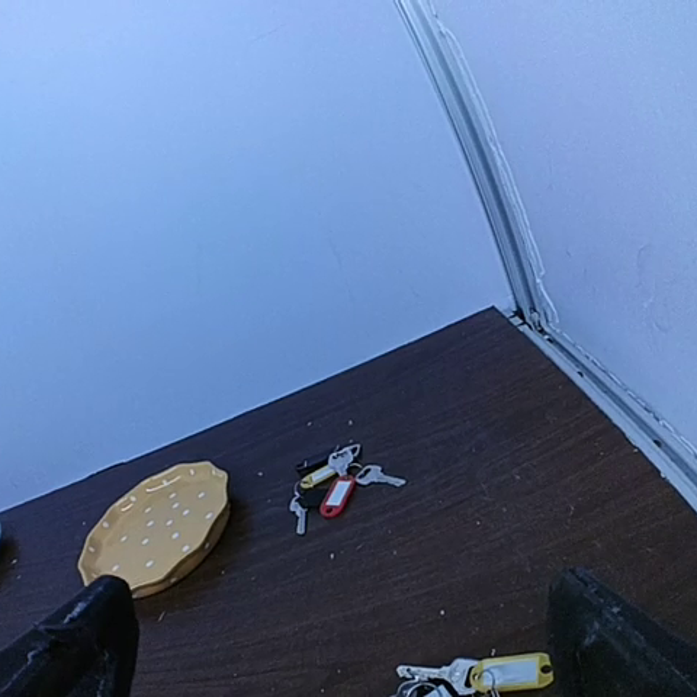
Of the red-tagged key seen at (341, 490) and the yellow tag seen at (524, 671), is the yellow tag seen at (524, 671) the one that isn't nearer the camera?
No
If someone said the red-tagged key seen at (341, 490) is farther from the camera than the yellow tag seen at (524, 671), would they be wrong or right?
Right
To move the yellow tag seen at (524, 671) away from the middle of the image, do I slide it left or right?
Right
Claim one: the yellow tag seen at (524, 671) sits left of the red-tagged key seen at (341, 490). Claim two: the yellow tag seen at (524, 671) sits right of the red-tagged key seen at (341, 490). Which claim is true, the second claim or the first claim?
The second claim
